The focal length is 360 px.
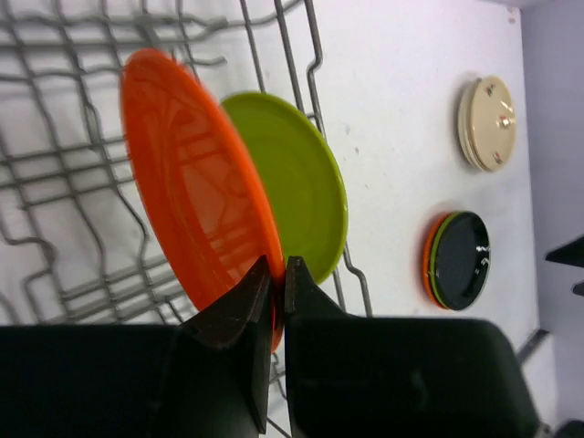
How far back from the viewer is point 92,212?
10.15 inches

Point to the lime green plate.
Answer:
(301, 196)

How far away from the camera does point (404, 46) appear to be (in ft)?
1.55

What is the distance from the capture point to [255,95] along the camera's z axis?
0.23 meters

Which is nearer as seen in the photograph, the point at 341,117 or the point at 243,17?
the point at 243,17

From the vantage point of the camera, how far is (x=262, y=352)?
0.333ft

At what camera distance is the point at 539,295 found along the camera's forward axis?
33.33 inches

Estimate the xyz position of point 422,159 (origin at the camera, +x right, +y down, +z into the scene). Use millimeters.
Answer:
(183, -92, 508)

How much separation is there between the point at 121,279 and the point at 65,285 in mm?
37

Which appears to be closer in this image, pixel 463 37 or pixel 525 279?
pixel 463 37

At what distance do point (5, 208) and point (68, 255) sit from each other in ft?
0.16

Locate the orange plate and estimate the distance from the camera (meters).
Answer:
[192,201], 0.167 meters

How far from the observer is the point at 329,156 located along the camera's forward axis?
0.691ft

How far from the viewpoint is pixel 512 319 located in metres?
0.72

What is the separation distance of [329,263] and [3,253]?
0.21m

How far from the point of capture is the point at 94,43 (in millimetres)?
252

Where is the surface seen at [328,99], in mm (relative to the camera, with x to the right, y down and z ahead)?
(38, -138, 394)

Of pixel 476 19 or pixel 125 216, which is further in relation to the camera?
pixel 476 19

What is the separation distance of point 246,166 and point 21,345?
89mm
